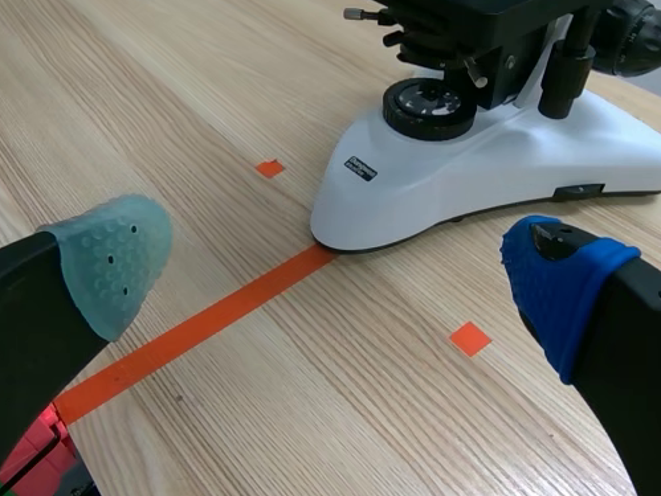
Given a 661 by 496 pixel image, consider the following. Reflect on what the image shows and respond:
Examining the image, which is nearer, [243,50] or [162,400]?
[162,400]

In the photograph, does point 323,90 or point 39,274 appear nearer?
point 39,274

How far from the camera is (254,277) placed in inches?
13.91

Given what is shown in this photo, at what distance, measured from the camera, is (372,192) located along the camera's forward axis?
13.07 inches

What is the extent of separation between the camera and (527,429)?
27.9 cm

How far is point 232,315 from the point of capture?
333 mm

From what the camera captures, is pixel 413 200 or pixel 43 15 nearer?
pixel 413 200

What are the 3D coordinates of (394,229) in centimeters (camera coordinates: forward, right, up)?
(34.4, 4.3, 1.3)

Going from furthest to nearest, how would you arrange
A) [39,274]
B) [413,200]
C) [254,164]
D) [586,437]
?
1. [254,164]
2. [413,200]
3. [586,437]
4. [39,274]

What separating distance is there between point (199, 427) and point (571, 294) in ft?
0.778

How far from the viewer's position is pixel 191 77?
1.739 feet

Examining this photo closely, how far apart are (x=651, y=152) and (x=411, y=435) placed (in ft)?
0.936

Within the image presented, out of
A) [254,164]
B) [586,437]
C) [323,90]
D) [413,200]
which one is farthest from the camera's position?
[323,90]

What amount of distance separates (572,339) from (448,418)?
0.202m

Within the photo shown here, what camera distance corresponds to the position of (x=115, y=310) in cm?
11.5

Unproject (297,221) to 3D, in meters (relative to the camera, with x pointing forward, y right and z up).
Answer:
(0.389, -0.024, 0.020)

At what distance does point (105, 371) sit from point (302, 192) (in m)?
0.186

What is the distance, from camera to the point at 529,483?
0.852ft

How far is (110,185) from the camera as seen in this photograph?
0.419 m

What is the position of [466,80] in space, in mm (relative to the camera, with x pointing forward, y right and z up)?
(350, 95, 118)

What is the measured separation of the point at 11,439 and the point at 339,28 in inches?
23.69

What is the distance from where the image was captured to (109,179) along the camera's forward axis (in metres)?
0.424

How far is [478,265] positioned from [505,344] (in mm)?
65
